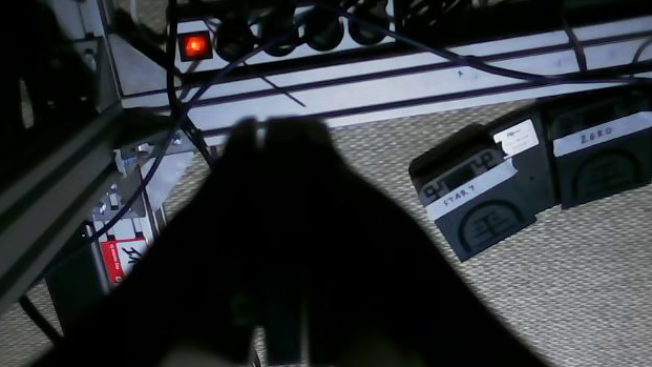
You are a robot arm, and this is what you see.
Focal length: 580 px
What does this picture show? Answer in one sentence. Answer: A dark gripper silhouette is seen over a textured grey surface, with metal rails, loose cables, a glowing red switch and black boxes labelled START and ZERO around it.
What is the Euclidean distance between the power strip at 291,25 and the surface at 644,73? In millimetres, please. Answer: Roughly 355 millimeters.
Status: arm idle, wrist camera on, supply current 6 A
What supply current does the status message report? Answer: 6 A
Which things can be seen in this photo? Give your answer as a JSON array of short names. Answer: ["metal rails", "cables", "glowing red switch", "black box labelled START", "black box labelled ZERO", "red and white item", "textured grey floor"]
